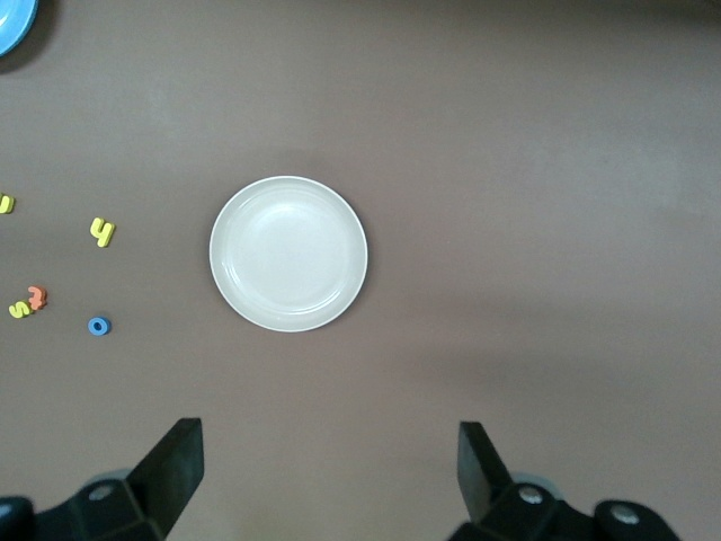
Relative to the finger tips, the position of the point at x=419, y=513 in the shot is lower.
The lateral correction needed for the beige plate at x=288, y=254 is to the left.
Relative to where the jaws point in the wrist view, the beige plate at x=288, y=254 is 0.036 metres up.
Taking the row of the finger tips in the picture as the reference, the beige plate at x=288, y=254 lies above it.
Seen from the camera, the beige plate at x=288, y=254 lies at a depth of 0.569 metres.
